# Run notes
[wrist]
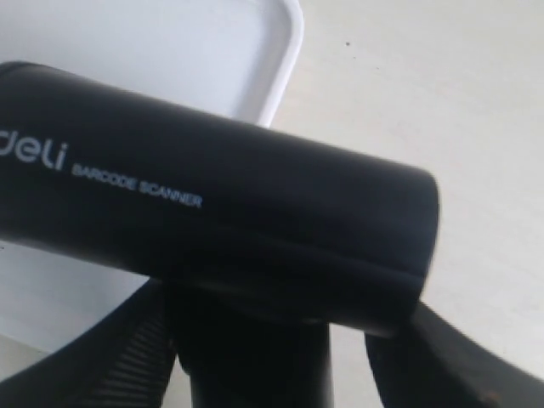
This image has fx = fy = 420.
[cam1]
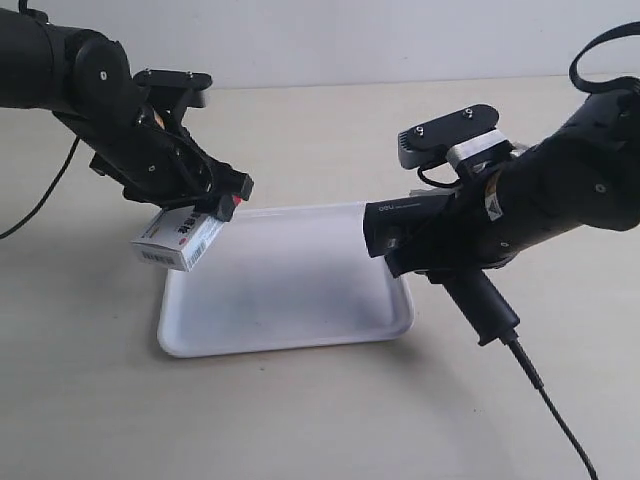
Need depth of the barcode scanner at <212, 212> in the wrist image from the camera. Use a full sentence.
The barcode scanner at <212, 212> in the wrist image sits 0.078 metres from the camera.
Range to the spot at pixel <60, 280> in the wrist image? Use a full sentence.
The image puts the spot at pixel <60, 280> in the wrist image at a depth of 0.186 metres.
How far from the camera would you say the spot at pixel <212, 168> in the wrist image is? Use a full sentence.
Along the camera's viewing axis, the spot at pixel <212, 168> in the wrist image is 0.078 metres out.
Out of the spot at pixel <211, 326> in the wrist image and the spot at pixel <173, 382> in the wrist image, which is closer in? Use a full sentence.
Between the spot at pixel <211, 326> in the wrist image and the spot at pixel <173, 382> in the wrist image, the one that comes first in depth is the spot at pixel <211, 326> in the wrist image.
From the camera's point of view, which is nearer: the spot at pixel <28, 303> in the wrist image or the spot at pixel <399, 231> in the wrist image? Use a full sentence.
The nearer to the camera, of the spot at pixel <28, 303> in the wrist image and the spot at pixel <399, 231> in the wrist image, is the spot at pixel <399, 231> in the wrist image.
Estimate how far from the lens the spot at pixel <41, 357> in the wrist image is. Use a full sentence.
Looking through the camera, the spot at pixel <41, 357> in the wrist image is about 0.182 metres away.
